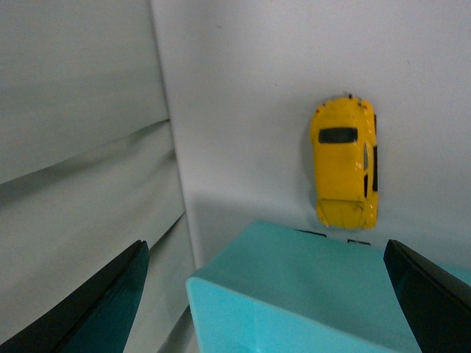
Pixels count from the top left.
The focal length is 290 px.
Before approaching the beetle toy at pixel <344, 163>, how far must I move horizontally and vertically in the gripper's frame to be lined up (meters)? right: 0.067 meters / down: 0.022 meters
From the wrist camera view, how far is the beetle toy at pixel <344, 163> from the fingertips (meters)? 0.126 meters
